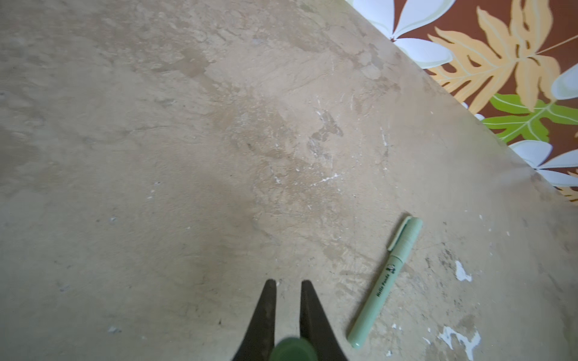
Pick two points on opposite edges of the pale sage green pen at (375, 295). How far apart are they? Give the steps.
Physical size ≈ 13.3 cm
Opposite edges: (351, 345), (415, 217)
Size in the image = sqrt((415 - 351)^2 + (345 - 217)^2) = 143 px
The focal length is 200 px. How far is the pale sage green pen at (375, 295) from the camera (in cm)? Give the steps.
Depth = focal length * physical size / size in the image = 200 * 13.3 / 143 = 18.6 cm
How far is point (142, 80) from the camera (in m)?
0.149
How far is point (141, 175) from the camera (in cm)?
13.0
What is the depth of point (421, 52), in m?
0.392
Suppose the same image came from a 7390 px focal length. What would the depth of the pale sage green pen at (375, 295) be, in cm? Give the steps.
Depth = focal length * physical size / size in the image = 7390 * 13.3 / 143 = 687.3 cm
